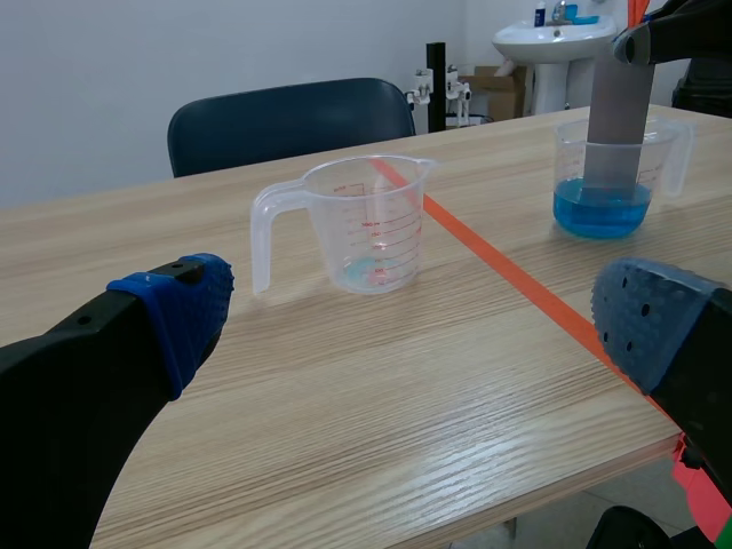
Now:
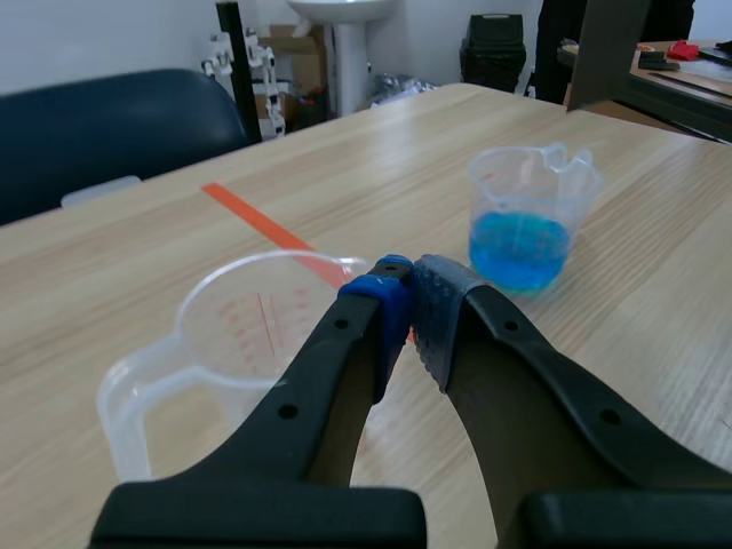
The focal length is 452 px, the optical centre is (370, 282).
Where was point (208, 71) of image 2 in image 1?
[409, 101]
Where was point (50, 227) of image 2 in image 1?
[258, 169]
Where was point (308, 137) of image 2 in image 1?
[460, 133]
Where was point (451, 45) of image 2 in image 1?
[664, 85]
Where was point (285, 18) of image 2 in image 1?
[491, 60]
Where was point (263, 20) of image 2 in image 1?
[469, 61]
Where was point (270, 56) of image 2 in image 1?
[466, 90]
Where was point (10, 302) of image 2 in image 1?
[224, 202]
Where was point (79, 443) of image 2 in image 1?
[238, 266]
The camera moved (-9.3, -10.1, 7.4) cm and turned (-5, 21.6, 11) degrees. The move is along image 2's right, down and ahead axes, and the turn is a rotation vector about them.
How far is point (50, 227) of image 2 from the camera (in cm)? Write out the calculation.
In image 1: (258, 169)
Lens distortion: small
Without the rotation = (258, 169) rotated by (5, -21.6, -11) degrees = (11, 146)
Disparity in y = 146 - 227 = -81 px
Pixels from centre = 146 - 282 = -136 px
Depth = (focal length * move down - pixels from centre * move ahead) / disparity = (452 * (-10.1) - (-136) * 7.4) / (-81) = (-4565.2 - (-1006.4)) / (-81) = -3558.8 / (-81) = 43.9 cm
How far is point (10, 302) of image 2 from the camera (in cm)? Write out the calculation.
In image 1: (224, 202)
Lens distortion: small
Without the rotation = (224, 202) rotated by (5, -21.6, -11) degrees = (-30, 192)
Disparity in y = 192 - 302 = -110 px
Pixels from centre = 192 - 282 = -90 px
Depth = (focal length * move down - pixels from centre * move ahead) / disparity = (452 * (-10.1) - (-90) * 7.4) / (-110) = (-4565.2 - (-666)) / (-110) = -3899.2 / (-110) = 35.4 cm
